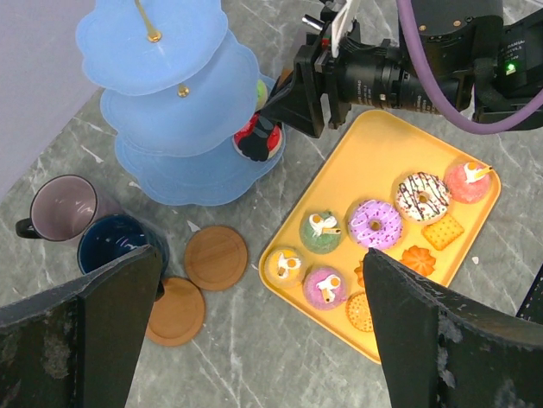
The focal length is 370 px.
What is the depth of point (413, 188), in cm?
49.3
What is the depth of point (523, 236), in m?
0.49
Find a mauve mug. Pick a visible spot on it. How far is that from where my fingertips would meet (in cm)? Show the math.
Where the fingertips would meet: at (259, 253), depth ~ 14.9 cm
Mauve mug: at (70, 203), depth ~ 51.3 cm
Ahead = object depth - fingertip depth = 51.3 - 14.9 = 36.4 cm
Right of the fingertips ~ -27.7 cm
Down from the fingertips ~ -2.6 cm
Total distance = sqrt(ahead**2 + right**2 + down**2) = sqrt(36.4**2 + (-27.7)**2 + (-2.6)**2) = 45.8 cm
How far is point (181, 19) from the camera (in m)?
0.39
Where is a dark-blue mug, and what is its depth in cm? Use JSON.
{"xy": [116, 233], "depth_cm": 49.2}
